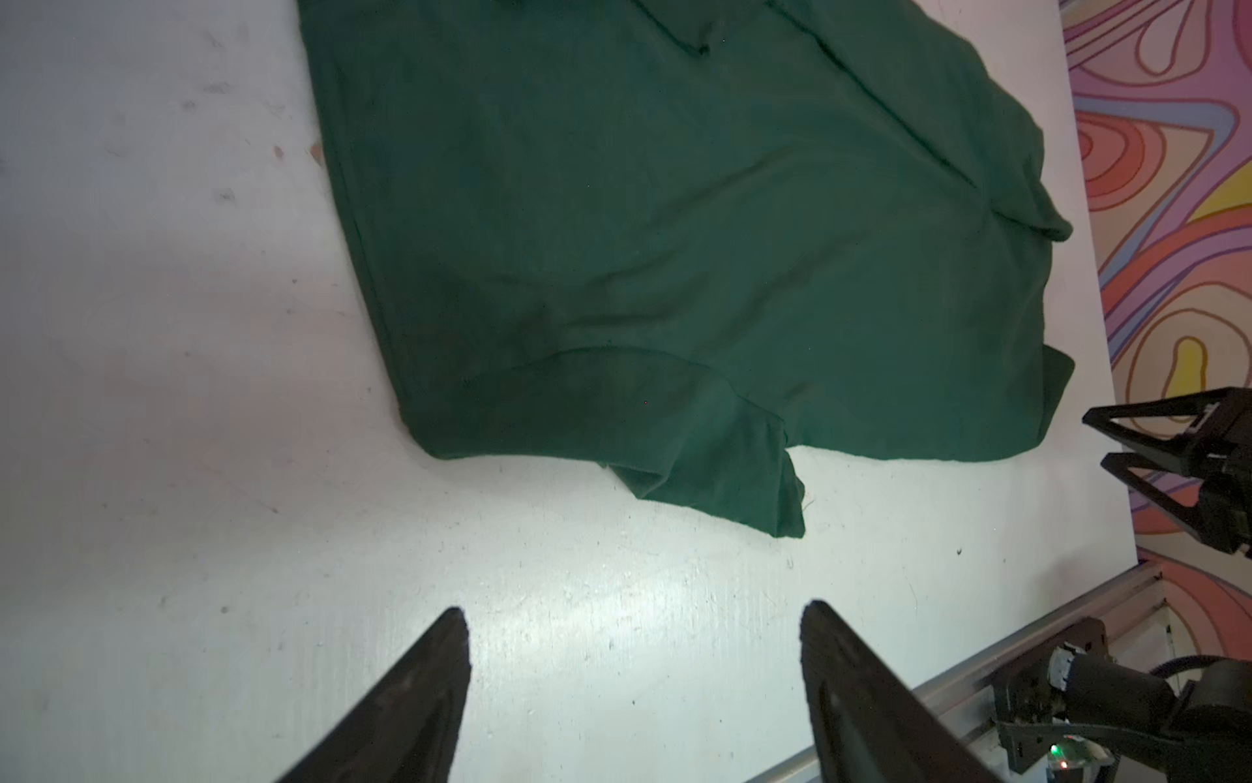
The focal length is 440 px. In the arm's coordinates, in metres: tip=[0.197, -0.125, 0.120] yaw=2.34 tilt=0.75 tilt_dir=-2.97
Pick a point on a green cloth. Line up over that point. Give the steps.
Green cloth: pixel (701, 226)
Where the gripper would land: (504, 540)
Gap right in the picture ≈ 0.103 m
Gap up in the picture ≈ 0.155 m
Picture right, in the arm's axes = (cos(yaw), sin(yaw)) = (cos(2.34), sin(2.34)) = (-0.696, 0.718)
Picture up, in the arm's axes = (-sin(yaw), cos(yaw)) = (-0.718, -0.696)
Move = gap right × picture right + gap up × picture up = 0.103 × (-0.696, 0.718) + 0.155 × (-0.718, -0.696) = (-0.183, -0.034) m
New position = tip + move = (0.197, -0.125) + (-0.183, -0.034) = (0.014, -0.159) m
Distance to move = √((-0.183)² + (-0.034)²) = 0.186 m
Lined up before the move (within 0.02 m)? 0.186 ≥ 0.02, so no
